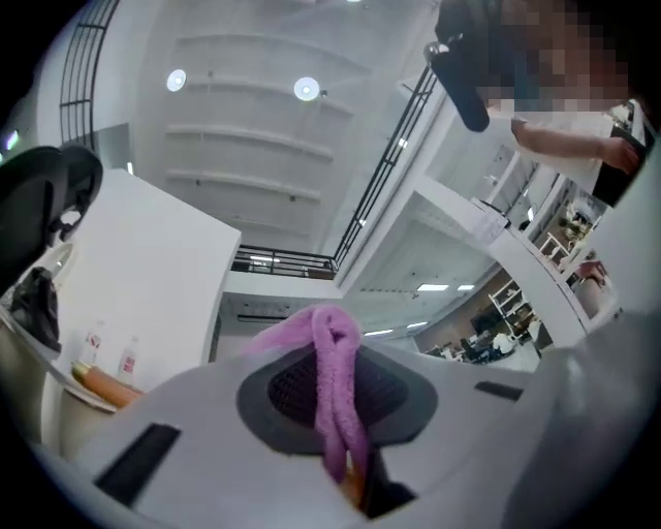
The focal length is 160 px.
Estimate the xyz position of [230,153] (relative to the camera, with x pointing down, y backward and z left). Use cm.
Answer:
(-296.3, -313.8, 264.9)

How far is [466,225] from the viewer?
96.8 cm

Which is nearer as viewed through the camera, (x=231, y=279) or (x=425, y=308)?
(x=231, y=279)

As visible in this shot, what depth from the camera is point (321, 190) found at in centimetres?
445.9

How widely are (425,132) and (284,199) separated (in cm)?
407.3

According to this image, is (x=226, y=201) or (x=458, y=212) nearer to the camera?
(x=458, y=212)

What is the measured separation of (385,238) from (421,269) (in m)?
1.67

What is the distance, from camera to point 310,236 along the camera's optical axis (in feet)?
18.14

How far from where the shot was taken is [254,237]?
16.654 feet

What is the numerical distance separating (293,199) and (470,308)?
286.41 inches

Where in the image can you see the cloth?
[333,385]

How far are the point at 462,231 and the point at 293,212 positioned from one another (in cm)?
449.0

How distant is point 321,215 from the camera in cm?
480.5

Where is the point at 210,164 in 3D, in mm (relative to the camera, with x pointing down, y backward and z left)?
(-2771, -3165, 3322)

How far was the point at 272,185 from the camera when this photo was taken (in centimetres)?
401.0

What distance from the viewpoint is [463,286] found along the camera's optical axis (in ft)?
13.62

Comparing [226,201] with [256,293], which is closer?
[256,293]

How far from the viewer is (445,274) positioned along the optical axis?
11.362 ft
